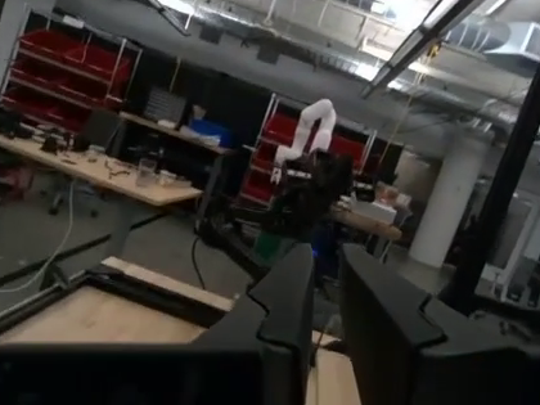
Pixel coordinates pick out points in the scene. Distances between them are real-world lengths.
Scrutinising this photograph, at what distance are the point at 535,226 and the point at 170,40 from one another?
439.1 cm

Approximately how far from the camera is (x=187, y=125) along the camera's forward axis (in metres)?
4.121

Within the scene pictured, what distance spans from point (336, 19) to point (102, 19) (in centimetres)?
238.3

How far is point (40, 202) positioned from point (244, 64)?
2.364 meters

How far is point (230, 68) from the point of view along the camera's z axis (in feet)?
14.485

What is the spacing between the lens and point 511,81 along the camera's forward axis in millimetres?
3877

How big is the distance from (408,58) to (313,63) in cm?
139.9

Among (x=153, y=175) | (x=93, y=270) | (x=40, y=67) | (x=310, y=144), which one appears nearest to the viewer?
(x=93, y=270)

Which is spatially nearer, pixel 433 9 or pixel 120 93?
pixel 433 9

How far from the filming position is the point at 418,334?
2.40 inches

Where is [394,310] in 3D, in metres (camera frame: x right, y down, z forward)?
(0.021, 0.018, 0.069)

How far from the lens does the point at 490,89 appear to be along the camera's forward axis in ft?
12.828

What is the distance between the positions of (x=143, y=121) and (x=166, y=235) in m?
1.079

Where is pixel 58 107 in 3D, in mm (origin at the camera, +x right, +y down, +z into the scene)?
(-1984, -898, 4007)

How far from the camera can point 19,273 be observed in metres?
2.351

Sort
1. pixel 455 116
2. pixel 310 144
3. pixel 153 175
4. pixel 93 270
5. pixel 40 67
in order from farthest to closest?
pixel 455 116 → pixel 40 67 → pixel 310 144 → pixel 153 175 → pixel 93 270

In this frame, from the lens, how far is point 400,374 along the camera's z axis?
6.6cm

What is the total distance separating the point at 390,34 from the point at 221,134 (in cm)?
189.6

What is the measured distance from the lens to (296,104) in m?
4.222

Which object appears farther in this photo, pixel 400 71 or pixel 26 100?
pixel 26 100

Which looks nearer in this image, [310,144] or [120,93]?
[310,144]

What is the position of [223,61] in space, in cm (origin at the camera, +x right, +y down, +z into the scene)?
(-49.0, -149.7, 440.9)

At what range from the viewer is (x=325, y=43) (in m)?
4.210
